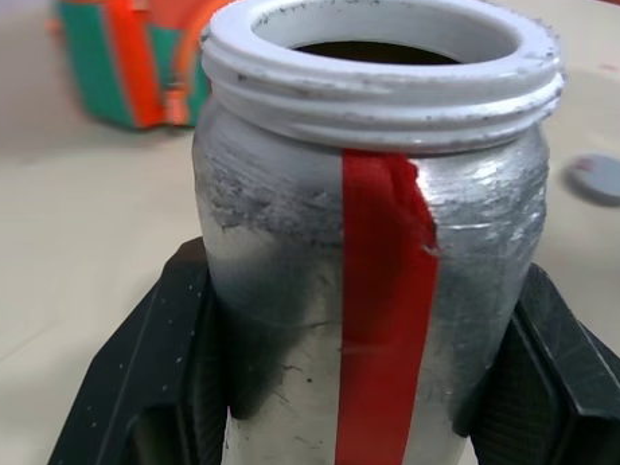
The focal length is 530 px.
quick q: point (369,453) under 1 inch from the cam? No.
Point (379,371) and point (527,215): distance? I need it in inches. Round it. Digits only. 1
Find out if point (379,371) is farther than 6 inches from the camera No.
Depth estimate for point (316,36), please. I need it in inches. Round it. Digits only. 3
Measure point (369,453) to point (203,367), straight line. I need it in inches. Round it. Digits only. 1
